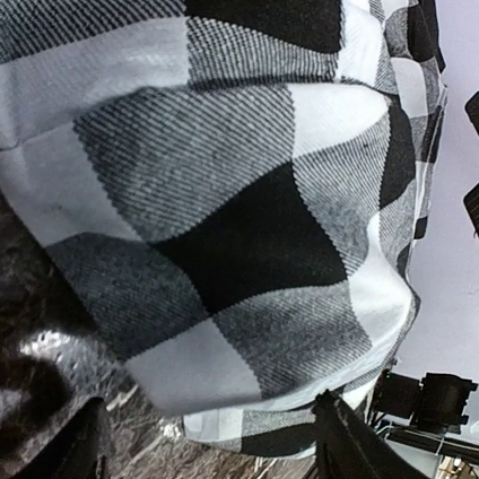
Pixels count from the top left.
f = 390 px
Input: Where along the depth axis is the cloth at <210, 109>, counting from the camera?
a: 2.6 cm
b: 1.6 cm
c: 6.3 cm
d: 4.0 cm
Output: c: 6.3 cm
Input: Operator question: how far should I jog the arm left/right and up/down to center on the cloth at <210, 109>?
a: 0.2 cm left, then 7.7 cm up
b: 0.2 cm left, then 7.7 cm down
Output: a: 0.2 cm left, then 7.7 cm up
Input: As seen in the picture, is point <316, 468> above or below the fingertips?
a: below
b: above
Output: a: below
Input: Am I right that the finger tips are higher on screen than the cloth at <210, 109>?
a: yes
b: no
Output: b: no
